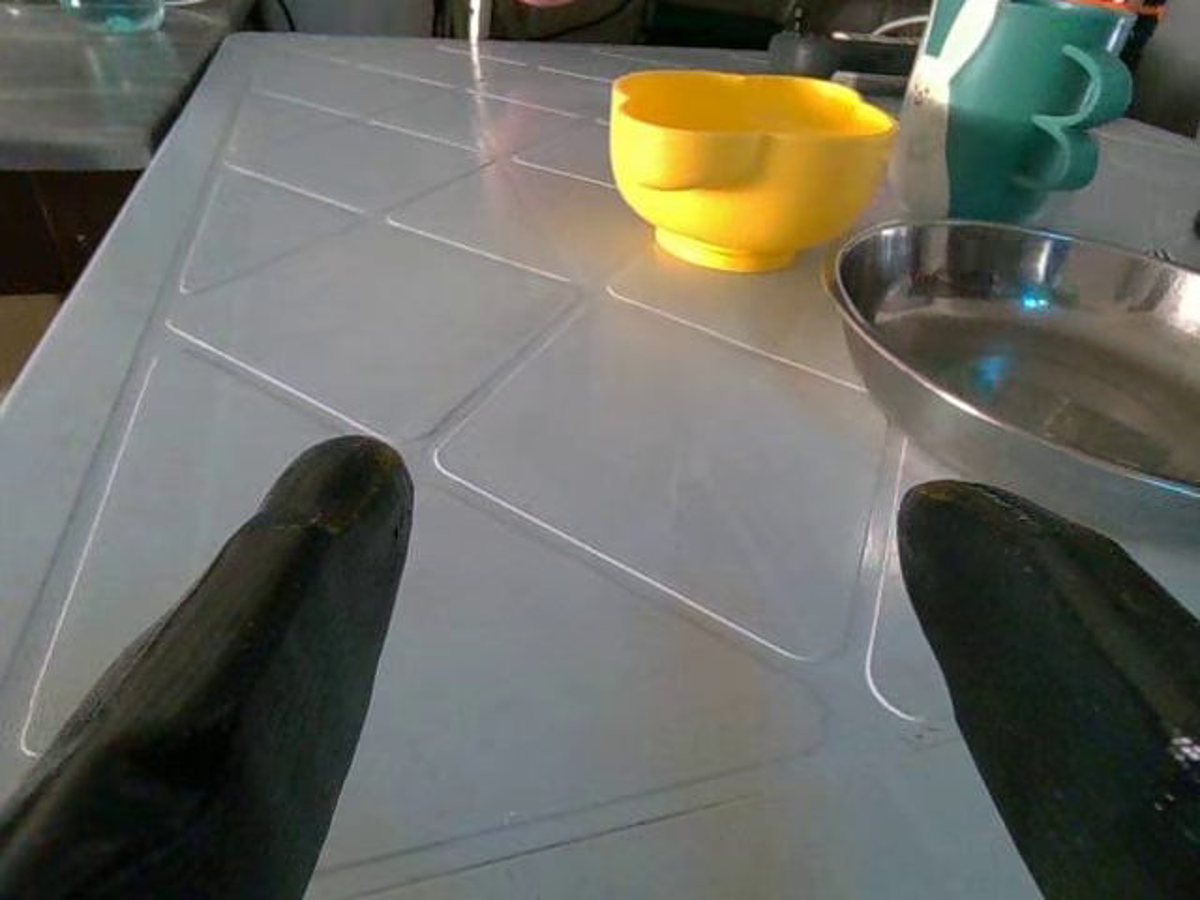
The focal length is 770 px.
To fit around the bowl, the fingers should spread 9.5 cm.
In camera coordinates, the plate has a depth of 25.1 cm.
